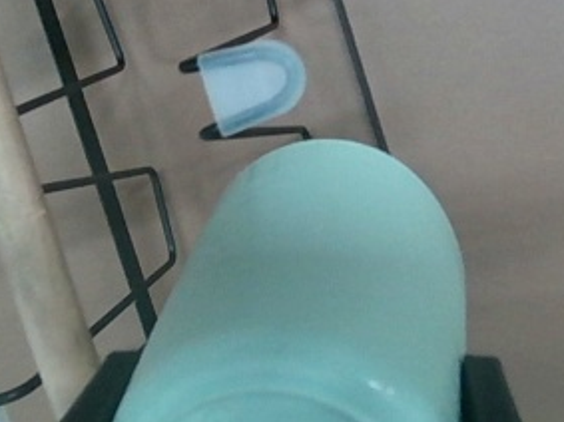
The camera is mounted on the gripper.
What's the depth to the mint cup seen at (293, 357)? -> 0.124 m
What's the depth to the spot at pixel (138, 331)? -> 0.388 m
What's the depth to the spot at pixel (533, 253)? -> 0.332 m
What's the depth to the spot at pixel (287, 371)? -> 0.123 m
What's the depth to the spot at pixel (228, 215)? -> 0.174 m
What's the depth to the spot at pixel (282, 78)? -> 0.202 m
